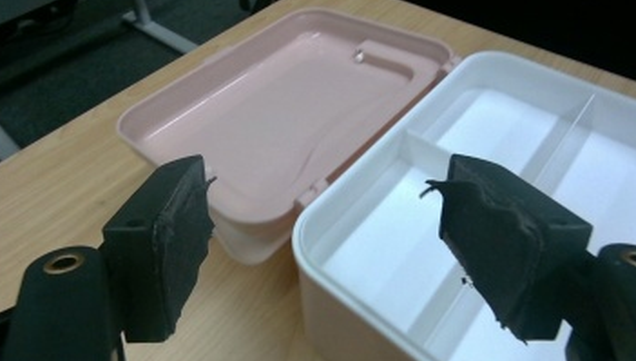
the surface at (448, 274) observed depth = 20 centimeters
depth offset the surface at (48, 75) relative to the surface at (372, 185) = 133 centimeters
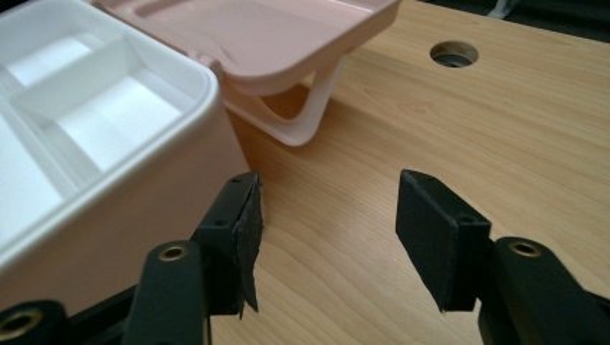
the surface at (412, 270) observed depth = 21 centimeters
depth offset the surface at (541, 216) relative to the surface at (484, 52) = -11 centimeters
